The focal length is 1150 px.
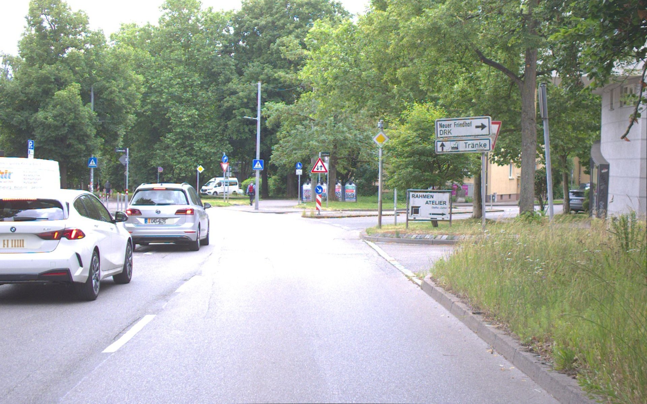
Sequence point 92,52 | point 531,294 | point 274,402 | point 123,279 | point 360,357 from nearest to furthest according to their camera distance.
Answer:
point 274,402, point 360,357, point 531,294, point 123,279, point 92,52

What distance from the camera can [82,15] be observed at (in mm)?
71063

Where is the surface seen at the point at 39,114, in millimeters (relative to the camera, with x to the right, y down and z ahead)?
(-17097, -5017, 70110)

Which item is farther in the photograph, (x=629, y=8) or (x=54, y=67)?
(x=54, y=67)

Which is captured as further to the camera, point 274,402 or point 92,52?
point 92,52

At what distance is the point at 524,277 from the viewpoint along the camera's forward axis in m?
13.6

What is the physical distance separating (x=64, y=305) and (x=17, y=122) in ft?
190

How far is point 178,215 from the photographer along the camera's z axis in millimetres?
26007

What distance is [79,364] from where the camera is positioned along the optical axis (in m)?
10.1

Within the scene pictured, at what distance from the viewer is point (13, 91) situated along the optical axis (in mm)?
70983

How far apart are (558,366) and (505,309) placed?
8.93 ft

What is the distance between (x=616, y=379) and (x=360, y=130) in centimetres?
6661

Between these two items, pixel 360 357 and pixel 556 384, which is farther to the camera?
pixel 360 357

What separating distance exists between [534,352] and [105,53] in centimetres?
6386

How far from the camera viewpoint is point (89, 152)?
69.4 m

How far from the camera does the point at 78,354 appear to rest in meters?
10.6

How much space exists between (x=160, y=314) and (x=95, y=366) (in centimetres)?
403

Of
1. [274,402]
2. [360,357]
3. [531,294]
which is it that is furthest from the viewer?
[531,294]

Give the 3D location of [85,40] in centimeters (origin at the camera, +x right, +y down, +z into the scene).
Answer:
(-1451, -958, 7089)

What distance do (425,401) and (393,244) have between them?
71.7ft

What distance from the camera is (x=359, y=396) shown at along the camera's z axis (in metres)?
8.51

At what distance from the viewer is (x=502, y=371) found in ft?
31.9

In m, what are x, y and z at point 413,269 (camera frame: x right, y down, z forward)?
(1.69, 1.30, 21.05)
